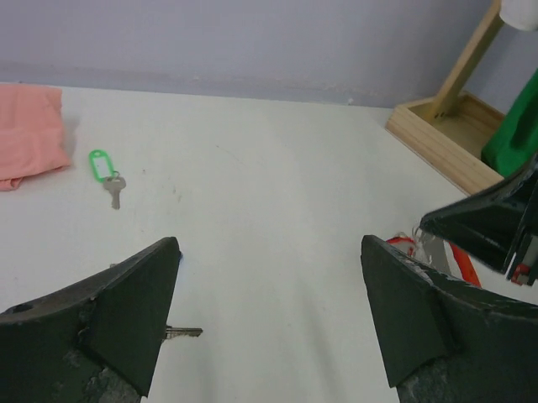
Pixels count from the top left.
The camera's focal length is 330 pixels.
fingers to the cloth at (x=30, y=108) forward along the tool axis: 25.5 centimetres
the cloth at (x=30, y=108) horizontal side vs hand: left
